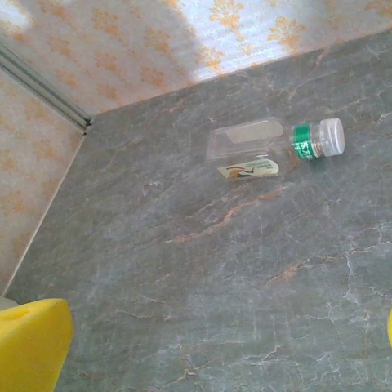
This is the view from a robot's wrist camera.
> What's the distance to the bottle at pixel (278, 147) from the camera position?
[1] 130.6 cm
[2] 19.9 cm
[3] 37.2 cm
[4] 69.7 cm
3
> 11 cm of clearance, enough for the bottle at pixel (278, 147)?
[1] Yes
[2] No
1
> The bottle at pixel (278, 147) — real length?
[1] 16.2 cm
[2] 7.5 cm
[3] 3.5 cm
1
